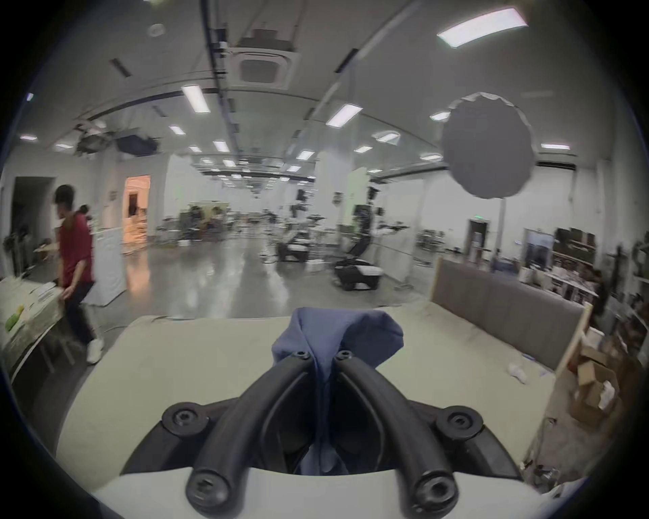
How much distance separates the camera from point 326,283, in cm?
299.8 centimeters
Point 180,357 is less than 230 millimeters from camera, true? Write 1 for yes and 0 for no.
0
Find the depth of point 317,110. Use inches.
177.5 inches
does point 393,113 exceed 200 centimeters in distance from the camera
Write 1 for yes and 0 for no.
1
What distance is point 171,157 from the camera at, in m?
4.615 meters
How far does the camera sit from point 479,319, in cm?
92.2 centimeters
